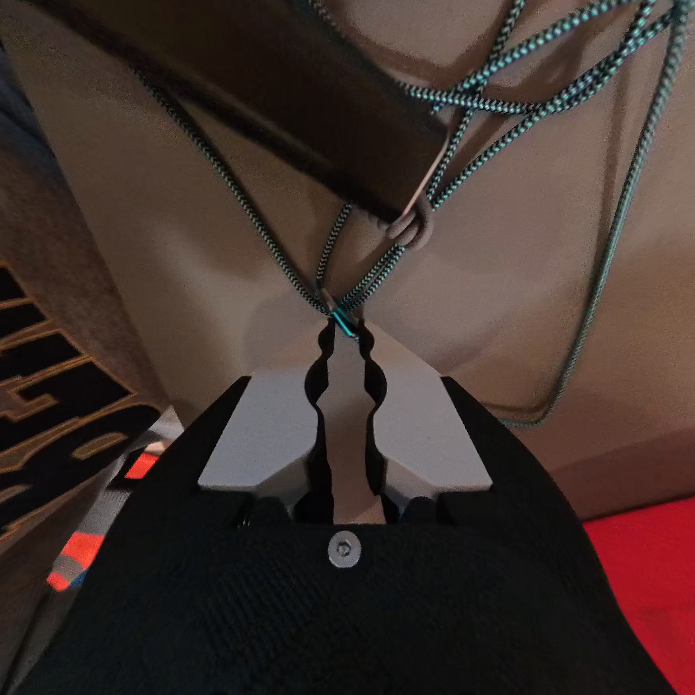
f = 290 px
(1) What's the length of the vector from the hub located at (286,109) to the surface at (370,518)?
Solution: 25.8cm
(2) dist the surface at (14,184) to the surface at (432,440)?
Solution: 29.3cm
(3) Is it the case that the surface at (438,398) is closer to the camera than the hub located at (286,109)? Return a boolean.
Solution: false
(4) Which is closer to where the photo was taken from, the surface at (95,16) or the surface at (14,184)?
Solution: the surface at (95,16)
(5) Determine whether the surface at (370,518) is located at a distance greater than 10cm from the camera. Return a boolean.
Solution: true
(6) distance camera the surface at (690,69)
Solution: 9.5cm
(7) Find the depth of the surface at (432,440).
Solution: 7.4cm
